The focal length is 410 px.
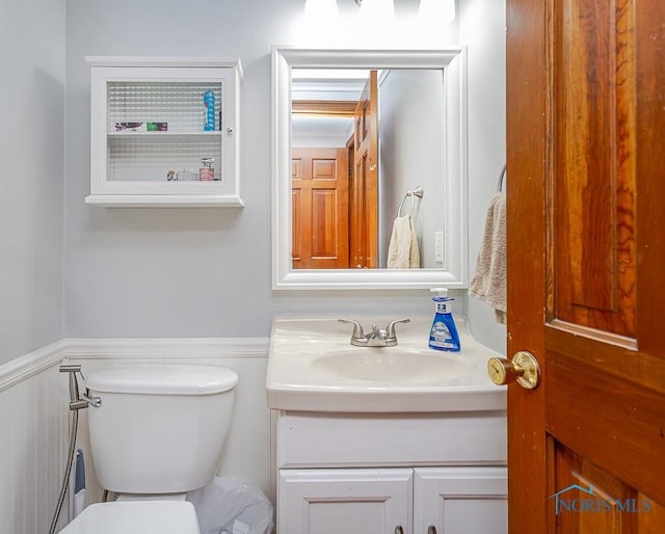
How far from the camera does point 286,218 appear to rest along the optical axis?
1.41 meters

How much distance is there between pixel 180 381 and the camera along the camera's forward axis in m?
1.19

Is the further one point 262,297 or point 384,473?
point 262,297

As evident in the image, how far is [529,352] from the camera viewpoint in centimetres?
64

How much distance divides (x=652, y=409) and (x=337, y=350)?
900mm

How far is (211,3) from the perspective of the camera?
142 centimetres

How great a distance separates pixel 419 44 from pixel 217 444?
57.6 inches

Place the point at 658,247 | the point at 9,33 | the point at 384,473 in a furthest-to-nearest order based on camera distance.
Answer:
the point at 9,33 → the point at 384,473 → the point at 658,247

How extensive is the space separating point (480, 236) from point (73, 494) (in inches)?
61.3

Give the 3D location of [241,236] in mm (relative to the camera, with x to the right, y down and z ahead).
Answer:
(-315, -106, 1432)

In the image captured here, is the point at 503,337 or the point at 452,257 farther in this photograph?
the point at 452,257

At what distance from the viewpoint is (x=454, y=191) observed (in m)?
1.43

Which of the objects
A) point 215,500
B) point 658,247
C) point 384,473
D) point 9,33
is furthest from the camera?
point 215,500

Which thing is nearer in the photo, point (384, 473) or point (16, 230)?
point (384, 473)

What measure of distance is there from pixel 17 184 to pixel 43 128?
23 cm

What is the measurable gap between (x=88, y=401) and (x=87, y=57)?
3.35 ft

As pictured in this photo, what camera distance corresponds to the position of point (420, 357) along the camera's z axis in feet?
4.13

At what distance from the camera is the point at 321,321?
1.42 metres

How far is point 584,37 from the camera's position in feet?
1.75

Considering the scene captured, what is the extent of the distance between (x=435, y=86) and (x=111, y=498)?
175cm

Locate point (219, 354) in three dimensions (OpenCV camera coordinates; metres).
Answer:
(-0.39, 0.30, 1.42)

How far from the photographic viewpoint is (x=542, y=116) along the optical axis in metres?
0.61

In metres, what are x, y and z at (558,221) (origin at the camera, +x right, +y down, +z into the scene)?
(0.32, -0.06, 0.58)
